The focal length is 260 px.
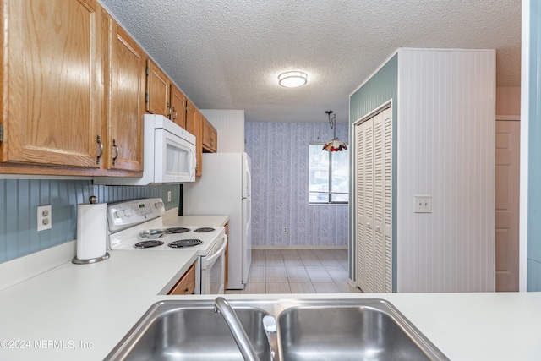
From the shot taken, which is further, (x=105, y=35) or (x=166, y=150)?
(x=166, y=150)

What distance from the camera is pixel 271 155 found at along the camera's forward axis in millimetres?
4879

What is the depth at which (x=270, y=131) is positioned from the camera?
488 centimetres

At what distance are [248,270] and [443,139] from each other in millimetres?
2603

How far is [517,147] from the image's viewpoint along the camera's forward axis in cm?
291

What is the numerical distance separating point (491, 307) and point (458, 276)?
1.48 metres

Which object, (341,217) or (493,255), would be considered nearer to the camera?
(493,255)

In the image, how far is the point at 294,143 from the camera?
490cm

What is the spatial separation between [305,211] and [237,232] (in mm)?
2069

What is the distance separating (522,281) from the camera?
103 cm

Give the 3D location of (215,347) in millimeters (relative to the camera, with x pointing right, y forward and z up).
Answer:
(-176, 849, -536)

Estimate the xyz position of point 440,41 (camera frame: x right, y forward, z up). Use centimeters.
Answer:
(126, 195, 103)

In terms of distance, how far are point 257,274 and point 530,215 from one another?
3.03 meters

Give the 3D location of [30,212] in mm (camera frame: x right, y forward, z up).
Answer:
(-1059, 1161, -141)

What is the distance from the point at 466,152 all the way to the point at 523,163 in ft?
3.85

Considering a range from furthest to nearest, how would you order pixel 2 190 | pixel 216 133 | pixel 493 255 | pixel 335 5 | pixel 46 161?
pixel 216 133 > pixel 493 255 > pixel 335 5 > pixel 2 190 > pixel 46 161

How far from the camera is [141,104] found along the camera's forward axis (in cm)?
156

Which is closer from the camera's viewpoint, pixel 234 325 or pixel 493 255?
pixel 234 325

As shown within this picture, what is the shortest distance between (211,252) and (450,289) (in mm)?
1867

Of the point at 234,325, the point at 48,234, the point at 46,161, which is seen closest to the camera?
the point at 234,325

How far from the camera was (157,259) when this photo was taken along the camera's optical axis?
147cm

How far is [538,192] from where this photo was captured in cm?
97

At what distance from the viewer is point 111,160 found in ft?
4.00
